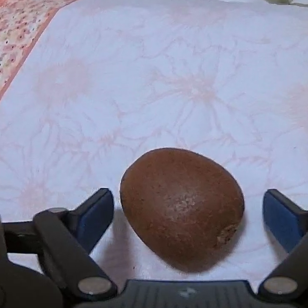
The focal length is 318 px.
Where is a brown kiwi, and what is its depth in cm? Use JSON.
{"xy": [182, 204], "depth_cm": 11.8}
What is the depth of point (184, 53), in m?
0.24
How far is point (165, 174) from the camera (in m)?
0.13
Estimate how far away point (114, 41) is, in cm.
25.6
